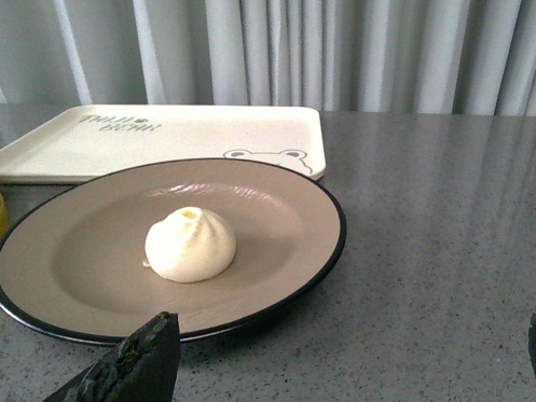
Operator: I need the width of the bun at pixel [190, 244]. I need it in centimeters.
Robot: about 5.8cm
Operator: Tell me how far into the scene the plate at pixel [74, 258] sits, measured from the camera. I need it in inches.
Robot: about 11.3in
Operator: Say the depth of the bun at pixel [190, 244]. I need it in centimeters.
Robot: about 26.5cm
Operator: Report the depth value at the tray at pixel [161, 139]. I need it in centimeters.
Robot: about 58.5cm
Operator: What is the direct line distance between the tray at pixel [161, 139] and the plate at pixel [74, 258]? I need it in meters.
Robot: about 0.333m
